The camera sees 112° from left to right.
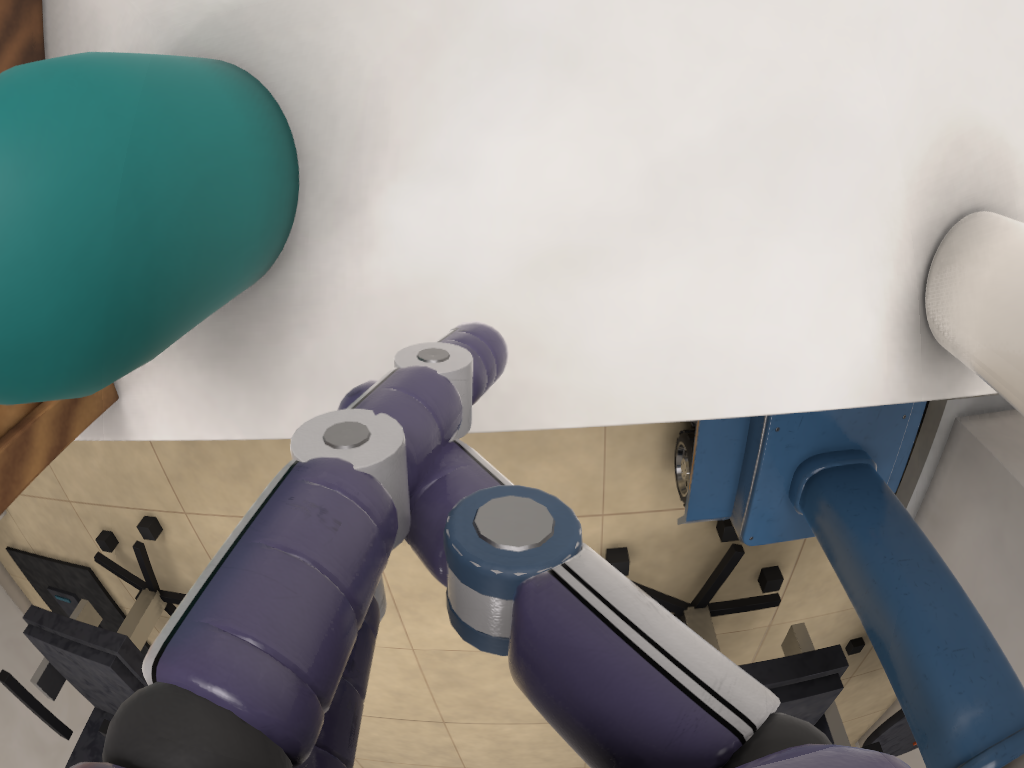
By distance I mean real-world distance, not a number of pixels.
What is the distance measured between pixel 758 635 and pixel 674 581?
51.0 cm

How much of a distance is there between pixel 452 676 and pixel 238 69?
6.160 feet

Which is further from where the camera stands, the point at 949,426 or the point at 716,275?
the point at 949,426

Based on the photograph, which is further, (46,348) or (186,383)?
(186,383)

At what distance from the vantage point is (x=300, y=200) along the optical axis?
18.9 cm

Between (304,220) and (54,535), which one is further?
(54,535)

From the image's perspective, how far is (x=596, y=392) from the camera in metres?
0.23

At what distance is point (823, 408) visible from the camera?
0.23 m

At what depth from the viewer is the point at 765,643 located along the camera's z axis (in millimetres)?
1531

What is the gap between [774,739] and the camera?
42mm

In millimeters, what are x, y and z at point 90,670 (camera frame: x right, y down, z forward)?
(-1157, 786, 944)

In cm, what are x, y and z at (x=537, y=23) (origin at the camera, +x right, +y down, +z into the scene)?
(0.9, -12.9, 15.5)

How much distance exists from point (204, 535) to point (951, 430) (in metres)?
2.05

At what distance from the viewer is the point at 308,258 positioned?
20.0cm

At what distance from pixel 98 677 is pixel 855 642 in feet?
8.37

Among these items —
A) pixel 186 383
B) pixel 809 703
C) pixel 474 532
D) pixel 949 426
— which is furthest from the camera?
pixel 949 426

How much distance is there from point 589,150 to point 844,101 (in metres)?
0.11

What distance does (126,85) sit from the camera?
9.5 centimetres

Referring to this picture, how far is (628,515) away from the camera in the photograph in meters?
1.23

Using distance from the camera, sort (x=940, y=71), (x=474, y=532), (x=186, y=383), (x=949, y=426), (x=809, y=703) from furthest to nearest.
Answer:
(x=949, y=426)
(x=809, y=703)
(x=186, y=383)
(x=940, y=71)
(x=474, y=532)

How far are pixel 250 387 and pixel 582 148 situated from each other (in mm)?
184

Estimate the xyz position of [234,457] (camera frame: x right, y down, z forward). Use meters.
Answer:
(-0.709, 0.188, 1.195)

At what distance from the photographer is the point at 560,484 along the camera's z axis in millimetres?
1190
